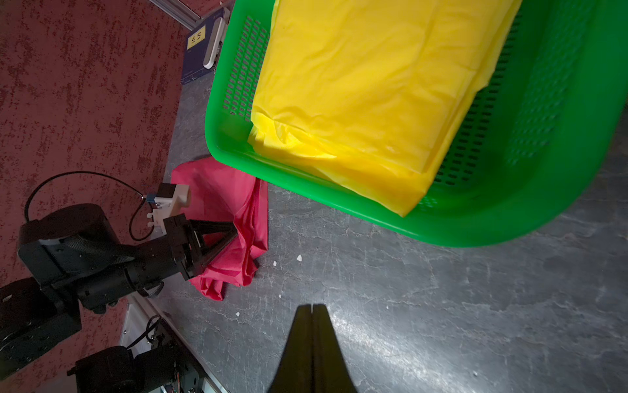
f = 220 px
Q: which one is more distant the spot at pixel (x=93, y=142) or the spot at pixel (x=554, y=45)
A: The spot at pixel (x=93, y=142) is the more distant one.
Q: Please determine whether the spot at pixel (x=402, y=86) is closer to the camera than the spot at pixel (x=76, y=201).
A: Yes.
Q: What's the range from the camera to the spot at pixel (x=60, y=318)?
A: The spot at pixel (x=60, y=318) sits about 24.1 centimetres away.
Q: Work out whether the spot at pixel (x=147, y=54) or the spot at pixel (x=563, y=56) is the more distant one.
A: The farther one is the spot at pixel (x=147, y=54).
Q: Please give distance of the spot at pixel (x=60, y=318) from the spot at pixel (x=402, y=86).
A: I'd say 41.1 centimetres.
